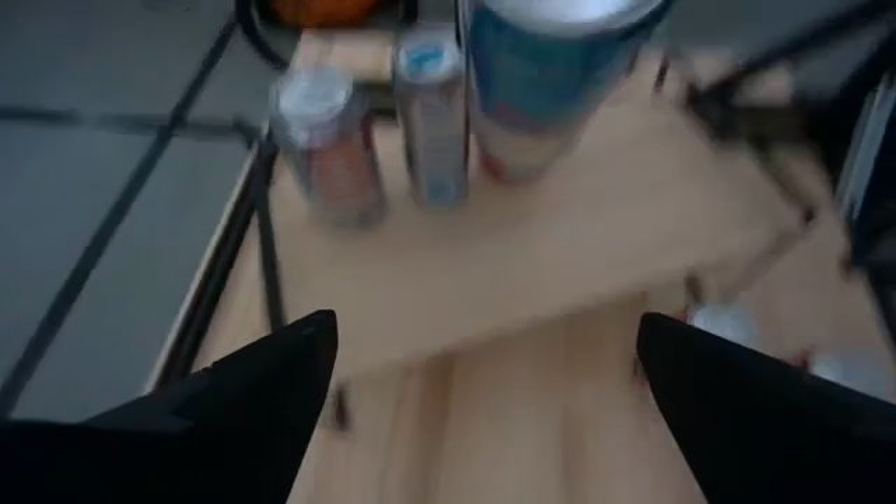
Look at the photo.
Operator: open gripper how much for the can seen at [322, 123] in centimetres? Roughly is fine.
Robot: 6 cm
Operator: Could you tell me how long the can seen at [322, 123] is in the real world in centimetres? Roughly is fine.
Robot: 12 cm
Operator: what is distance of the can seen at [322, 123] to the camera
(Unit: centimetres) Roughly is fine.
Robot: 28 cm
